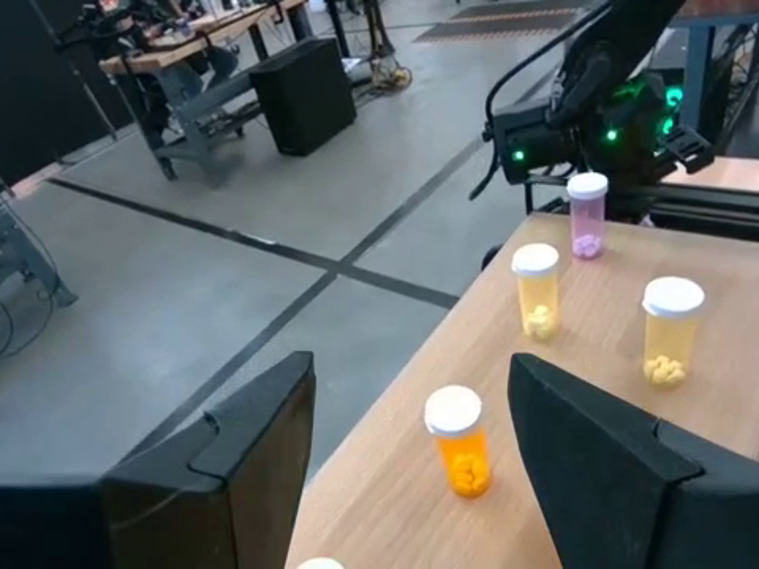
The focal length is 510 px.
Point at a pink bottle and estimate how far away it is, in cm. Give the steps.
Pixel: (587, 184)
Endpoints: (588, 173), (588, 258)
Apparent span = 258 - 173 = 85 px
Physical span: about 6.4 cm
Depth = focal length * physical span / apparent span = 510 * 6.4 / 85 = 38.4 cm
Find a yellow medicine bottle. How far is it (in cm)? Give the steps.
Pixel: (454, 408)
Endpoints: (437, 444), (484, 438)
Apparent span = sqrt((484 - 437)^2 + (444 - 438)^2) = 47 px
Physical span: about 2.2 cm
Depth = focal length * physical span / apparent span = 510 * 2.2 / 47 = 23.9 cm
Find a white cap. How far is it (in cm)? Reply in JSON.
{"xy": [675, 297], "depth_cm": 25.3}
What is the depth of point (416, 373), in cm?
34.0
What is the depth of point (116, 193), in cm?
358.6
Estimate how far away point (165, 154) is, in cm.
344.1
